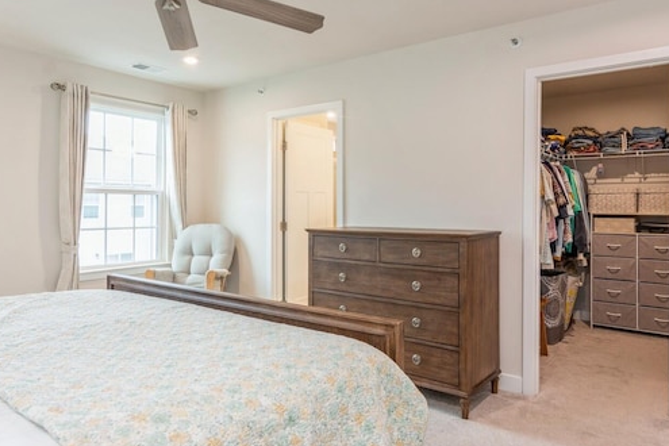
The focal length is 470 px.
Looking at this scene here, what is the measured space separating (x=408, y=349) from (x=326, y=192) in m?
2.56

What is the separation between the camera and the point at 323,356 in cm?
148

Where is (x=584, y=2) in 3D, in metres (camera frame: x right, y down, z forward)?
(1.49, -1.31, 2.66)

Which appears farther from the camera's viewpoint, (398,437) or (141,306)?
(141,306)

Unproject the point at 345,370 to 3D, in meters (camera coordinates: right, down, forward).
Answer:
(0.03, 0.44, 1.43)

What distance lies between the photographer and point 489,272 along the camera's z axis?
2976 millimetres

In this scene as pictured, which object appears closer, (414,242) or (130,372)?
(130,372)

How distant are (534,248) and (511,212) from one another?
10.5 inches

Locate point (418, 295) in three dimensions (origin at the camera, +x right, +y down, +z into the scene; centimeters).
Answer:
(52, 44, 287)

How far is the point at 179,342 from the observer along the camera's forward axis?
1617 mm

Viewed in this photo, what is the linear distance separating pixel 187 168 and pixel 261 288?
4.82ft

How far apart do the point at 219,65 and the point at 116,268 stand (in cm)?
203

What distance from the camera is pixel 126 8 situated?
2813mm

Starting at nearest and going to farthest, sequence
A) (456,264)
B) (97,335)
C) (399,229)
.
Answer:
(97,335) → (456,264) → (399,229)

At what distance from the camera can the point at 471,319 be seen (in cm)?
275

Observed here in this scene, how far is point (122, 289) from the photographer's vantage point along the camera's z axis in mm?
2792

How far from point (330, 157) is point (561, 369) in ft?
10.1

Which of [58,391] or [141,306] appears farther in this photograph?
[141,306]

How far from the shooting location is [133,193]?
14.7ft

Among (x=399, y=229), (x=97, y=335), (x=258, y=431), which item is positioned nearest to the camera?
(x=258, y=431)

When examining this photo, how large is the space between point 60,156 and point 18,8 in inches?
51.2

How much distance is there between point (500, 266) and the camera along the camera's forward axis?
3115 millimetres

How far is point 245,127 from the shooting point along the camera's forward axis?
15.3 feet
